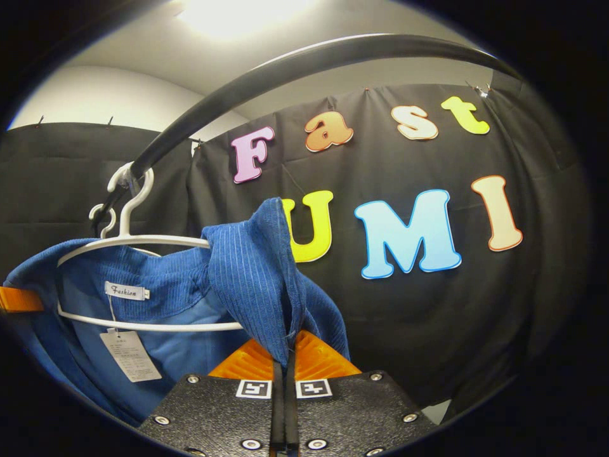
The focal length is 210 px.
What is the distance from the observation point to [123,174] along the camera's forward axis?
0.135 m

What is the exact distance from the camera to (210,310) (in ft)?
0.548

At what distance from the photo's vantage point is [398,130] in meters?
0.690

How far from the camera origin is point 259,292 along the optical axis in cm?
11.2

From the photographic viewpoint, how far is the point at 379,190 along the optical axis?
70.4cm

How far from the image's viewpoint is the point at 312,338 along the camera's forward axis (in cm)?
11.5

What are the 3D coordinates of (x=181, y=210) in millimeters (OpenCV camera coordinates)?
(-784, -138, 1132)

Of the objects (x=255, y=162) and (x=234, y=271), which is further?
(x=255, y=162)

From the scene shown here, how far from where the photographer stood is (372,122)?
736mm

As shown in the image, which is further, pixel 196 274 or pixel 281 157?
pixel 281 157

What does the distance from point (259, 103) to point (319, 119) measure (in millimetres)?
2029

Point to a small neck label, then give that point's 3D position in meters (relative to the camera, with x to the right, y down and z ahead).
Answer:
(127, 291), at (-0.177, 0.071, 0.136)

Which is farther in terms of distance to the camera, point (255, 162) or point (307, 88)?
point (307, 88)

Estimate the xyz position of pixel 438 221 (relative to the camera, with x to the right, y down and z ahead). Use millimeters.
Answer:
(465, -29, 591)

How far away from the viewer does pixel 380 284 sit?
64.3cm

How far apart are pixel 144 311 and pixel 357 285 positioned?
0.654 m

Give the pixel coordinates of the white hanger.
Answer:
(130, 241)

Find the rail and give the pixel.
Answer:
(269, 76)

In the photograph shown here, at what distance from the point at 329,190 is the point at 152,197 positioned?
1.039 m

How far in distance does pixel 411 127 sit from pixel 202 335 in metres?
0.965

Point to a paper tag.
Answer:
[130,355]

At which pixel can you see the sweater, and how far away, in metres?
[250,266], 0.122 metres
